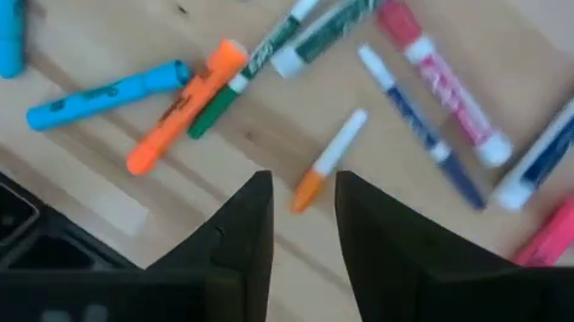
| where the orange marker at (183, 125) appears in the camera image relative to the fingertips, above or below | above |
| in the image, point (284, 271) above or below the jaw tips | below |
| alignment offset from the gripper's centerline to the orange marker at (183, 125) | left by 6.5 cm, then down by 4.4 cm |
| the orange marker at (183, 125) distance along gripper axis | 15.1 cm |
